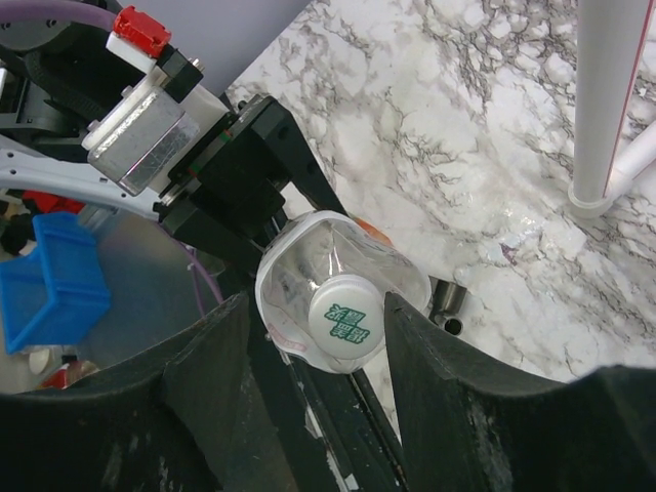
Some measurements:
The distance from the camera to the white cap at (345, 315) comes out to 15 cm.
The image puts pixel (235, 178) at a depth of 23 cm.
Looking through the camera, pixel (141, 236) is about 75 cm away.
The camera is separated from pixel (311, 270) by 19 cm.
